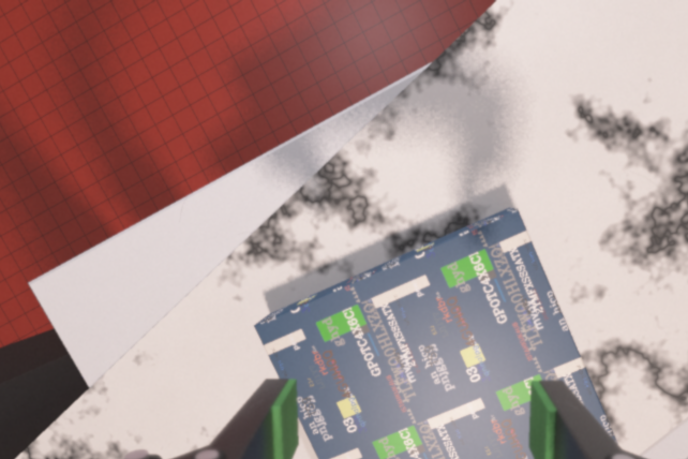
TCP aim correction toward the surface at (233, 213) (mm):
left: 107, up: 51
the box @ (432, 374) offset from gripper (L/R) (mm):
right: 11
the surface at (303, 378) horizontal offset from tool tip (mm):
left: 60
